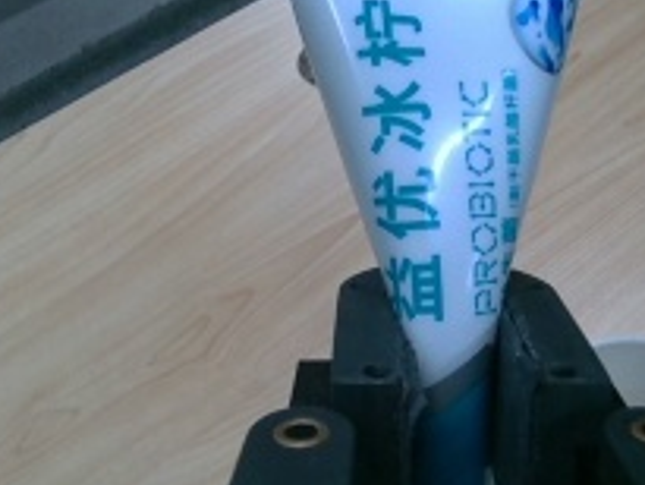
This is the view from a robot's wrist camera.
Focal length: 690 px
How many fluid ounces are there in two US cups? There are 16 US fluid ounces in two US cups.
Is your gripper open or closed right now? My gripper is closed around an object, with its jaws held slightly apart by it.
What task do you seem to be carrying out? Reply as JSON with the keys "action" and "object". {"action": "holding or moving", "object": "white tube with teal lettering"}
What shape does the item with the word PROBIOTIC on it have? It is a tapered shape, wider at the far end and narrowing towards the near end.
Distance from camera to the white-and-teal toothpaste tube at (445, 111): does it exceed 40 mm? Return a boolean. True
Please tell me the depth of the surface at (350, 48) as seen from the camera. 79 mm.
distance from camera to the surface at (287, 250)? 358 mm.
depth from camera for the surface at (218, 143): 407 mm.
